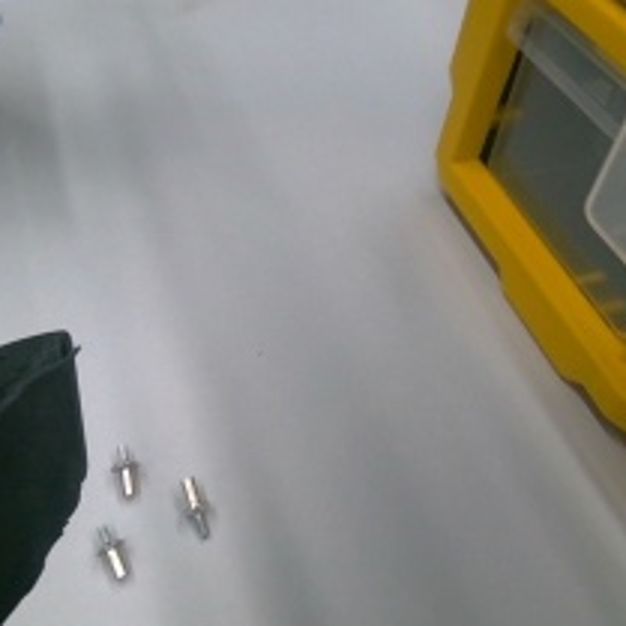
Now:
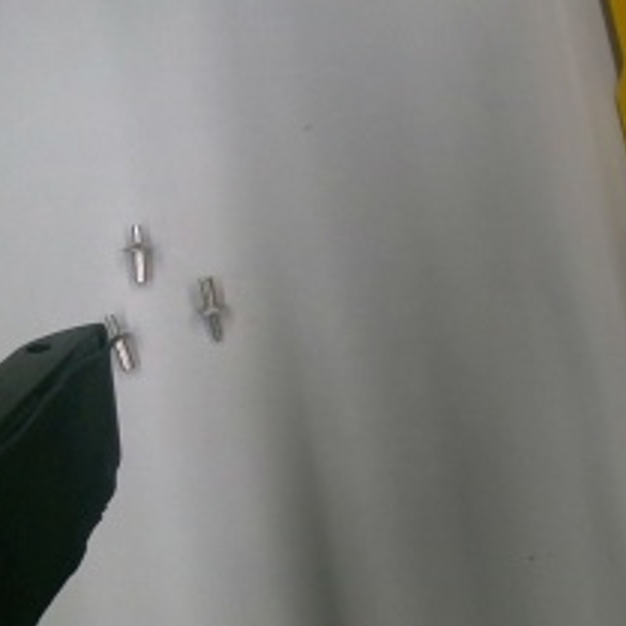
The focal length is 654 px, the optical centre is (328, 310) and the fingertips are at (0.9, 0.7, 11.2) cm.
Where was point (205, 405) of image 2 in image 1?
[199, 605]
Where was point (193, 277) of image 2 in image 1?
[175, 482]
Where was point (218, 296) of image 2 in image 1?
[200, 493]
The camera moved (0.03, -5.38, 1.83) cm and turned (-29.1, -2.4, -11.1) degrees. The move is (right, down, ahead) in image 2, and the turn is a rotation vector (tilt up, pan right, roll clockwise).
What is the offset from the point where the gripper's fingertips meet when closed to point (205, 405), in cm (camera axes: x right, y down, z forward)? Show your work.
Match in image 1: (199, 605)
Lens distortion: small
Corrected for the turn = (199, 605) rotated by (29.1, 2.4, 11.1) degrees = (218, 231)
Parallax in y = 231 - 405 = -174 px
Pixels from centre = 231 - 310 = -79 px
Depth = (focal length · move down - pixels from centre · move ahead) / parallax = (654 · (-5.38) - (-79) · 1.83) / (-174) = (-3518.52 - (-144.57)) / (-174) = -3373.95 / (-174) = 19.4 cm
Right of the camera = (x - centre x) · depth / focal length = (205 - 328) · 19.4 / 654 = -3.6 cm
Down from the camera = (y - centre y) · depth / focal length = (405 - 310) · 19.4 / 654 = 2.8 cm
From the fingertips = (right, down, depth) - fingertips = (-3.6, 2.8, 19.4) - (0.9, 0.7, 11.2) = (-4.5, 2.1, 8.2) cm
If I closed now, would that point be between the fingertips? no
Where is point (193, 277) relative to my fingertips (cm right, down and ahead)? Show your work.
Match in image 1: (175, 482)
Lens distortion: small
Corrected for the turn = (175, 482) rotated by (29.1, 2.4, 11.1) degrees = (205, 114)
Parallax in y = 114 - 277 = -163 px
Pixels from centre = 114 - 310 = -196 px
Depth = (focal length · move down - pixels from centre · move ahead) / parallax = (654 · (-5.38) - (-196) · 1.83) / (-163) = (-3518.52 - (-358.68)) / (-163) = -3159.84 / (-163) = 19.4 cm
Right of the camera = (x - centre x) · depth / focal length = (193 - 328) · 19.4 / 654 = -4.0 cm
Down from the camera = (y - centre y) · depth / focal length = (277 - 310) · 19.4 / 654 = -1.0 cm
From the fingertips = (right, down, depth) - fingertips = (-4.0, -1.0, 19.4) - (0.9, 0.7, 11.2) = (-4.9, -1.7, 8.2) cm
If I closed now, would that point be between the fingertips? no
